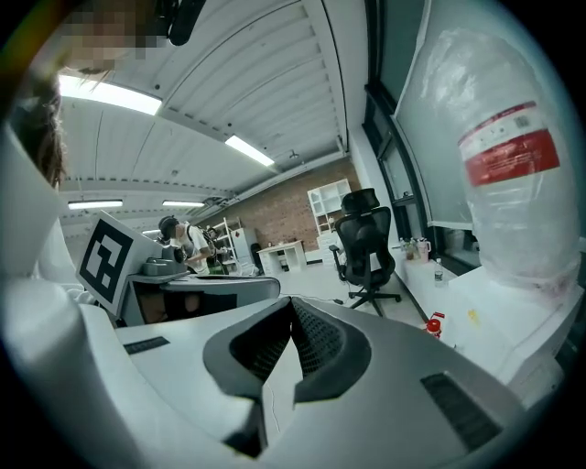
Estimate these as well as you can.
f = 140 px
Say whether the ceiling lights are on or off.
On

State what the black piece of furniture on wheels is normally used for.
Sitting on

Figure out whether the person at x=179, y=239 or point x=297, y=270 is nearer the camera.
person at x=179, y=239

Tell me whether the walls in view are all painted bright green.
No, they aren't.

